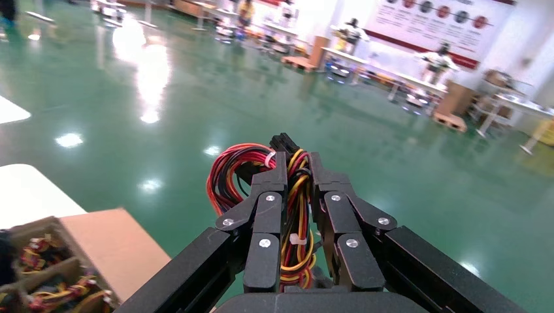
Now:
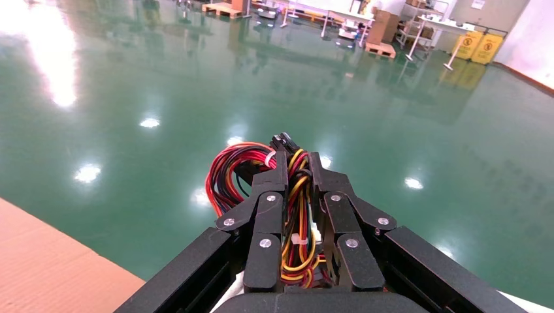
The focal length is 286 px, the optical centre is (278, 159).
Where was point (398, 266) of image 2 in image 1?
on the gripper
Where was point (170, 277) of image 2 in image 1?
on the gripper
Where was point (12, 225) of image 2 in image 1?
[121, 232]
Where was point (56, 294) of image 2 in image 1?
hidden
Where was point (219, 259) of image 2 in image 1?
on the gripper
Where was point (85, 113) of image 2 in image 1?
[166, 136]
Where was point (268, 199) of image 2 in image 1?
on the gripper
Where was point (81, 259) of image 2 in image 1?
hidden
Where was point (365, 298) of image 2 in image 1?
on the gripper
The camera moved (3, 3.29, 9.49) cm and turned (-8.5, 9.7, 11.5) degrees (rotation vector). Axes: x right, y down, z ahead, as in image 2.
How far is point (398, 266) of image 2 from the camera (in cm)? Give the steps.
Match in image 1: it moves with the camera, so can't triangulate
Depth ≈ 9.1 cm
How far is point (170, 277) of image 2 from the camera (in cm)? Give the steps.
Match in image 1: it moves with the camera, so can't triangulate
Depth ≈ 7.8 cm
